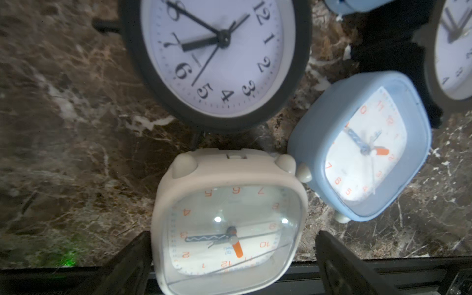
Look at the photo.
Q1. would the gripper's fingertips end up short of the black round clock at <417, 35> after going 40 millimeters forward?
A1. yes

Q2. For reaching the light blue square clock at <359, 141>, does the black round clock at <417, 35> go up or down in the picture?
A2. down

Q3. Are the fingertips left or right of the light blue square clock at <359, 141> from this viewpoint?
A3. left

